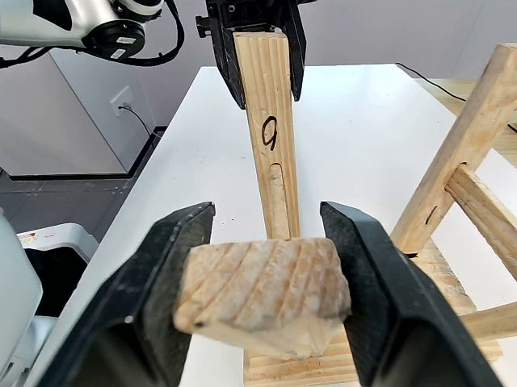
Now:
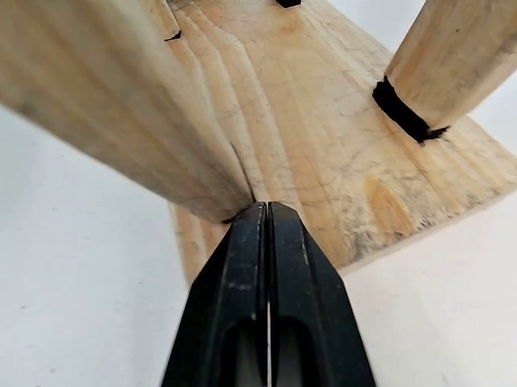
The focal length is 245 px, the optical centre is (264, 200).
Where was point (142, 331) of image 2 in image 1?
out of view
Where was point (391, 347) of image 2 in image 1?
out of view
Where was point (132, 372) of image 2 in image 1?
out of view
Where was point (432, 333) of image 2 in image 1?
out of view
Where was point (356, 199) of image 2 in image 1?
out of view
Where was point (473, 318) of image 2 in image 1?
out of view
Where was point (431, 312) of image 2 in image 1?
out of view
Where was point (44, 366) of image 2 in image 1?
out of view
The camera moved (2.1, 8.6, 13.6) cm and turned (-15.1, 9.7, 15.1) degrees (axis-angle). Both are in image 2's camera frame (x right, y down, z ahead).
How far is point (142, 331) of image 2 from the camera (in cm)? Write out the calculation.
Match in image 1: out of view, so can't triangulate
Estimated depth ≈ 10.1 cm
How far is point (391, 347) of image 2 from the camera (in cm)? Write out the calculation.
Match in image 1: out of view, so can't triangulate
Estimated depth ≈ 9.4 cm
